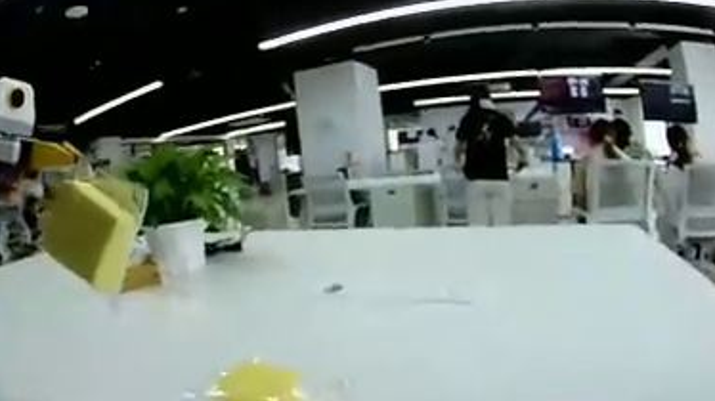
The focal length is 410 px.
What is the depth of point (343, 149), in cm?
569.9
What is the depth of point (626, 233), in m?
0.788
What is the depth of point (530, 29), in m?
4.291
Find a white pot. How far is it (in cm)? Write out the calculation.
Pixel: (176, 245)
Opposite edges: (152, 254), (203, 245)
Apparent size = √((203 − 152)² + (254 − 245)²) = 52 px
Physical size ≈ 12.7 cm
Depth = focal length × physical size ÷ apparent size = 410 × 12.7 ÷ 52 = 100.1 cm
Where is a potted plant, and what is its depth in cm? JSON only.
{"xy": [194, 188], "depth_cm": 91.9}
